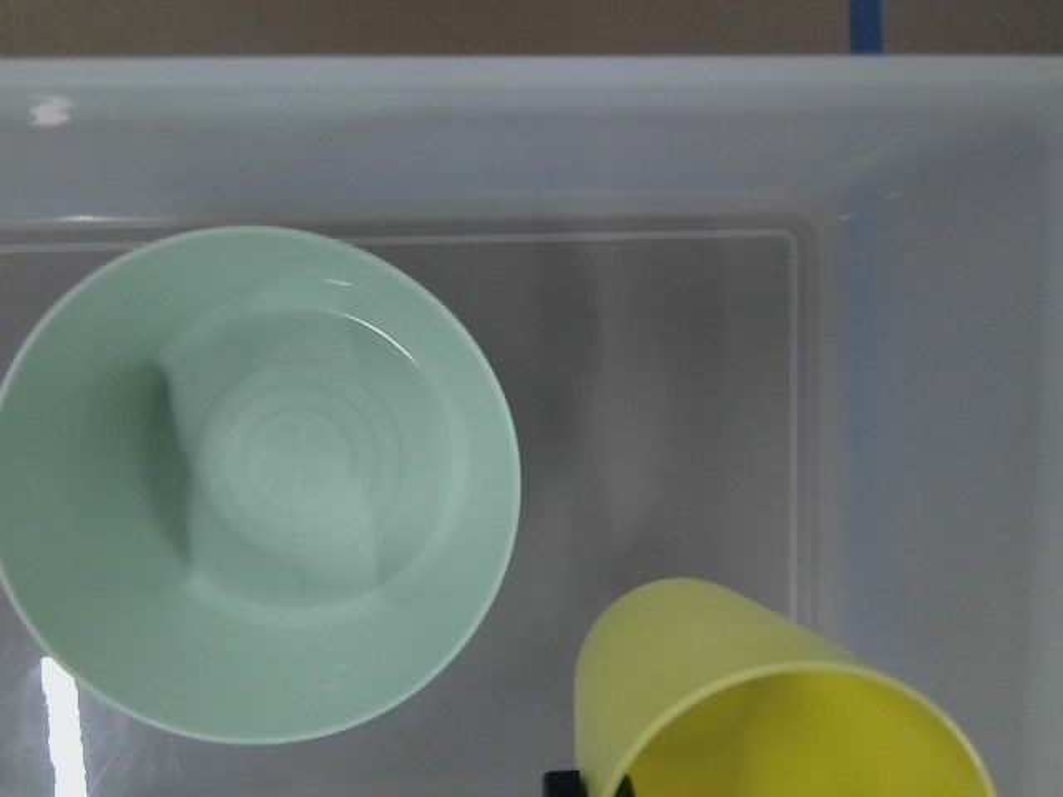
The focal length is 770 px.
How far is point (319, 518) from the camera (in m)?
0.218
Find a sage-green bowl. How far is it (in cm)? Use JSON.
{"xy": [251, 482], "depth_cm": 21.6}
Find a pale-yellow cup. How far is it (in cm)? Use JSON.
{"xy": [715, 681], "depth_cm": 15.8}
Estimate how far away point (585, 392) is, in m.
0.223
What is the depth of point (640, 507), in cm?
22.7
